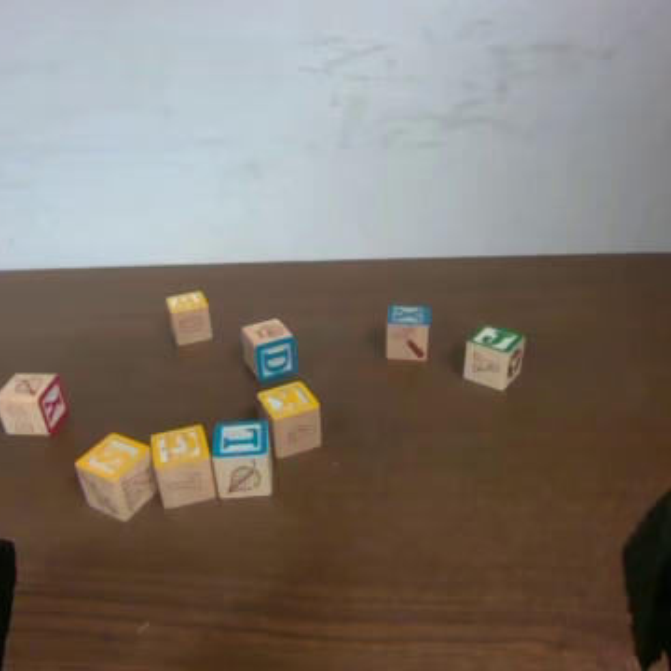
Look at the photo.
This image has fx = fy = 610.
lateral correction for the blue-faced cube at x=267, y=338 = left
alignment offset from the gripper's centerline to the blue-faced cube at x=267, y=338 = left by 2.1 cm, down by 11.4 cm
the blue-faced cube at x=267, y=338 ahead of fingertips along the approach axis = 32.5 cm
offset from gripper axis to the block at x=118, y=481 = left by 9.4 cm, down by 13.4 cm
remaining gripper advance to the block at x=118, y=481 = 18.7 cm
